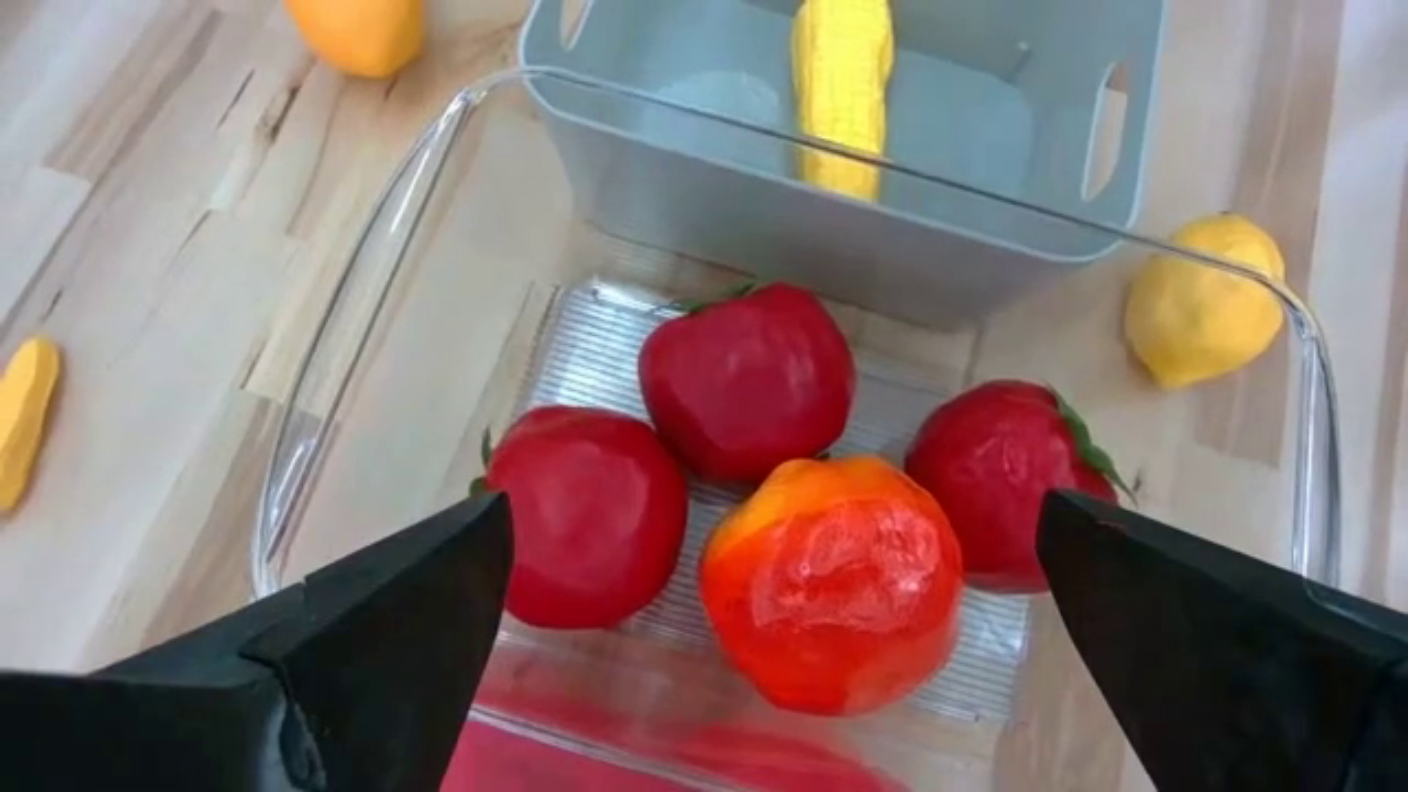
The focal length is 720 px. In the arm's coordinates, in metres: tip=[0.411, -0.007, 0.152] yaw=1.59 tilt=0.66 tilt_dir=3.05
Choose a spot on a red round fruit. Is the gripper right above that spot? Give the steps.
Red round fruit: pixel (1004, 449)
Going straight down, the gripper lands at: (723, 572)
Error right in the picture ~ 0.083 m
Error up in the picture ~ 0.035 m
Picture right, in the arm's axes = (cos(yaw), sin(yaw)) = (cos(1.59), sin(1.59)) = (-0.019, 1.000)
Picture up, in the arm's axes = (-sin(yaw), cos(yaw)) = (-1.000, -0.019)
Move = error right * picture right + error up * picture up = 0.083 * (-0.019, 1.000) + 0.035 * (-1.000, -0.019) = (-0.037, 0.082) m
Target = tip + move = (0.411, -0.007) + (-0.037, 0.082) = (0.374, 0.075) m
Distance to move = sqrt((-0.037)**2 + 0.082**2) = 0.090 m
Lined up (within 0.02 m)? 0.090 >= 0.02, so no
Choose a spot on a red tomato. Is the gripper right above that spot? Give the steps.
Red tomato: pixel (744, 361)
Going straight down, the gripper lands at: (723, 572)
Error right in the picture ~ 0.007 m
Error up in the picture ~ 0.061 m
Picture right, in the arm's axes = (cos(yaw), sin(yaw)) = (cos(1.59), sin(1.59)) = (-0.019, 1.000)
Picture up, in the arm's axes = (-sin(yaw), cos(yaw)) = (-1.000, -0.019)
Move = error right * picture right + error up * picture up = 0.007 * (-0.019, 1.000) + 0.061 * (-1.000, -0.019) = (-0.061, 0.006) m
Target = tip + move = (0.411, -0.007) + (-0.061, 0.006) = (0.350, -0.001) m
Distance to move = sqrt((-0.061)**2 + 0.006**2) = 0.061 m
Lined up (within 0.02 m)? 0.061 >= 0.02, so no
